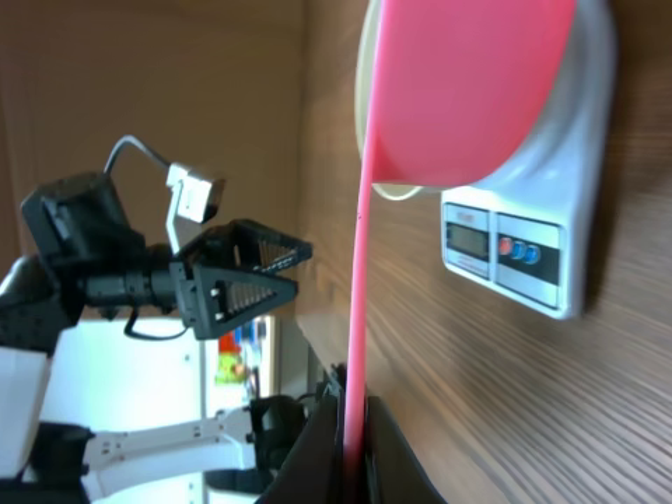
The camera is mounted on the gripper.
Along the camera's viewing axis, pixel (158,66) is 957 millimetres out.
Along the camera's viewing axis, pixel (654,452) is 232 millimetres out.
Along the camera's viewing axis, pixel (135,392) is 2724 millimetres out.
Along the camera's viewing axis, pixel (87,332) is 2590 millimetres out.
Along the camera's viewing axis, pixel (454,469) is 426 millimetres out.
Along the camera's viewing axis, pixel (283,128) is 1040 millimetres out.
